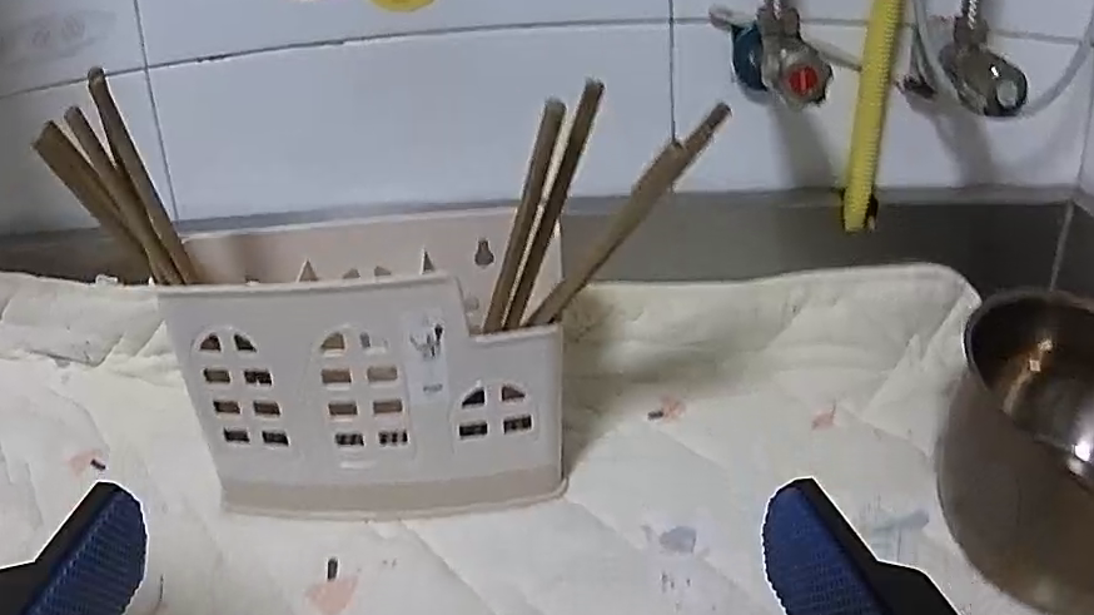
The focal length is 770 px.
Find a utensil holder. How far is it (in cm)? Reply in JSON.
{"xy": [342, 373], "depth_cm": 35.7}
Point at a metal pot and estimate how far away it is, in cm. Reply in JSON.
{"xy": [1087, 436], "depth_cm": 33.0}
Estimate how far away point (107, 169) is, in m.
0.307
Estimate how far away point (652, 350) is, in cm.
46.3
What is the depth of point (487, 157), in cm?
47.2
